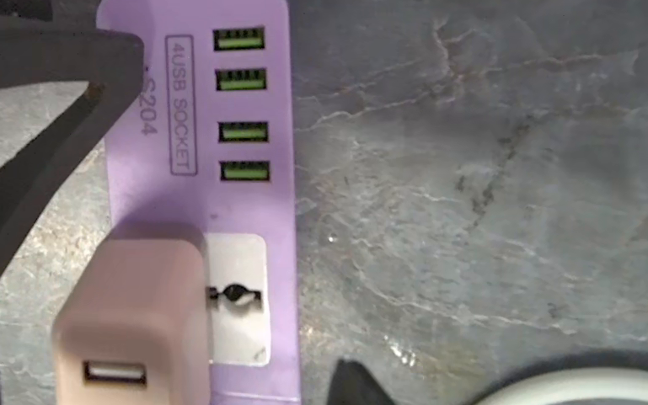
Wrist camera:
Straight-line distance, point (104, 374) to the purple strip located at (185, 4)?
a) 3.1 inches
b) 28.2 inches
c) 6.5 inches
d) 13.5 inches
a
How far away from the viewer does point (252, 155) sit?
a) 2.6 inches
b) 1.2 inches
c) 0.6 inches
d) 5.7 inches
d
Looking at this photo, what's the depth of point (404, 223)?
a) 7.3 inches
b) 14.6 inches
a
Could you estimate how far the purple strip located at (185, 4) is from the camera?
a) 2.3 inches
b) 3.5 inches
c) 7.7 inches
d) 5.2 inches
d
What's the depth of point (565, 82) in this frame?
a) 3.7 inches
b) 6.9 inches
b
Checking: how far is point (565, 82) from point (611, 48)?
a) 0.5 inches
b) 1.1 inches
a
